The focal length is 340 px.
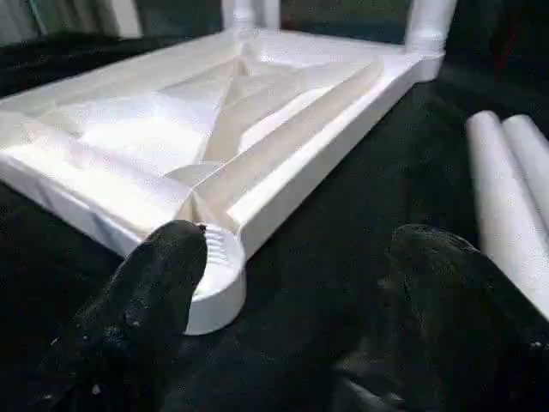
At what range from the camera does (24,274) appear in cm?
19.8

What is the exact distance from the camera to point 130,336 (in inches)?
2.43

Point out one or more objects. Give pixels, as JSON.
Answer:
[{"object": "loose legs", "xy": [505, 196]}]

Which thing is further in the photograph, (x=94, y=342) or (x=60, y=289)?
(x=60, y=289)

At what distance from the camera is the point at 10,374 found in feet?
0.493

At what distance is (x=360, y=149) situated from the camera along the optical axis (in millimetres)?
325

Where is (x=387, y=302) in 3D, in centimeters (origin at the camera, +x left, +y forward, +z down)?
(-6.1, 18.6, 5.2)

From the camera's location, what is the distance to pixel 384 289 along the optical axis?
19.3 cm

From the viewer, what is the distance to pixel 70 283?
19.4cm

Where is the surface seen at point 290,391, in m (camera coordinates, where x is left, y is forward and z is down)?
(-0.006, 0.147, 0.080)

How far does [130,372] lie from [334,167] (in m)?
0.257

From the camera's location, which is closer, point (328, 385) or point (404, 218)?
point (328, 385)

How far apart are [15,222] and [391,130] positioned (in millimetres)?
342

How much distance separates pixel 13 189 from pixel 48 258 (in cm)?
9.9

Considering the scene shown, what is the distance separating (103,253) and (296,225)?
4.98 inches

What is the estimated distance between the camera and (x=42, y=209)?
0.811ft

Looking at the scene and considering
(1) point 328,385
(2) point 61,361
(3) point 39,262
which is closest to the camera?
(2) point 61,361

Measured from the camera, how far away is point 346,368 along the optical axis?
0.511 ft
